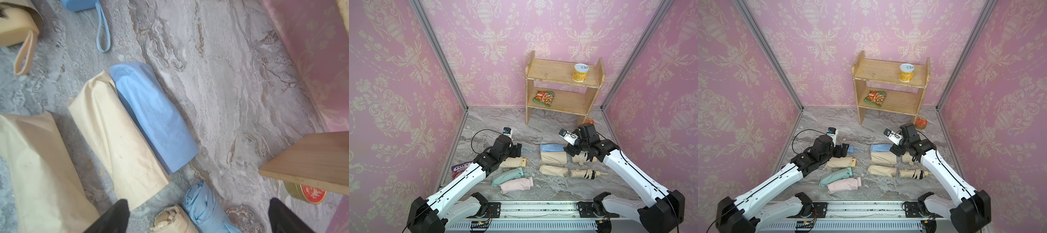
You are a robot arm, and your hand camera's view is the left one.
Operator: Gripper needs to face the bare cream umbrella located at <178, 232>. What's the shift across and up/down? In inches, please.
Robot: left 1.0, then down 5.1
Operator: Quick one: fingertip distance to the bare blue umbrella located at <211, 218>? In inches, please. Digits only.
Robot: 6.7
Operator: How far in the gripper's pointing direction does the bare cream umbrella located at <178, 232> lie beyond the fingertips? In inches, please. Digits only.
Robot: 2.3
